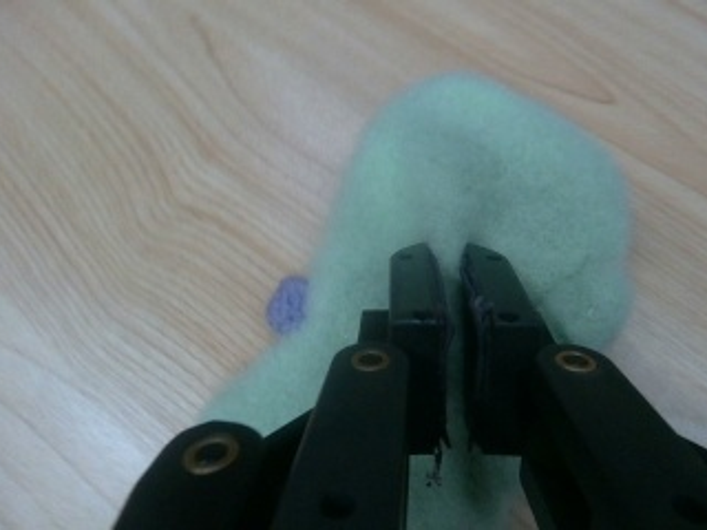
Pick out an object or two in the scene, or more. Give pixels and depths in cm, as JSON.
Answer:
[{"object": "pale green fuzzy sock", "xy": [493, 166], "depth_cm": 9.7}]

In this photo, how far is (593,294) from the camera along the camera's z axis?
9.6 cm

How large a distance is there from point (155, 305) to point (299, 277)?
0.120 ft

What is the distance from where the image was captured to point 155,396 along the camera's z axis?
11.8 centimetres

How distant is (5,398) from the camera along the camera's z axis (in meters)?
0.121

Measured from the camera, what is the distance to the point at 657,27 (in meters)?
0.146

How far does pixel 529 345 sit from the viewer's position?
0.069m

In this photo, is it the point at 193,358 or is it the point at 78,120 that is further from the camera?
the point at 78,120

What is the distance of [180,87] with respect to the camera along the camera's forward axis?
150 mm

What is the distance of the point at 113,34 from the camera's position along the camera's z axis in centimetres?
16.0

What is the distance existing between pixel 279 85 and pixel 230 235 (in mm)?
51

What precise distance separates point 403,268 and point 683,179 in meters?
0.096

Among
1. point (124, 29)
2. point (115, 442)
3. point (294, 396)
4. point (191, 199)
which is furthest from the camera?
point (124, 29)

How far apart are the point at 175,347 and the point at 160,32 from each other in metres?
0.104

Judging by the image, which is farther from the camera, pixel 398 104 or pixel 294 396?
pixel 398 104

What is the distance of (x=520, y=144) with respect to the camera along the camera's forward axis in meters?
0.098

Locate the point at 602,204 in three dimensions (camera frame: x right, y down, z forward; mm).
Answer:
(52, -13, 96)

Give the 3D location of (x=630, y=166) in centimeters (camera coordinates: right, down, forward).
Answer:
(7.9, -2.8, 12.9)
